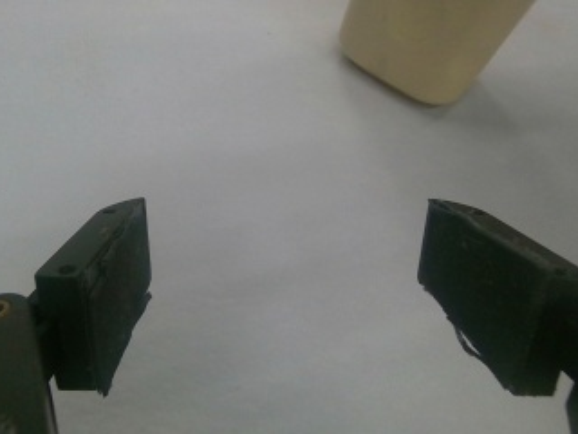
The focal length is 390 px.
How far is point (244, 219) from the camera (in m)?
0.169
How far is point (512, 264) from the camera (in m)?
0.072
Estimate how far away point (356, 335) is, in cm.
14.7
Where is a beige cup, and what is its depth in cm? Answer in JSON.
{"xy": [425, 42], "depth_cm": 20.1}
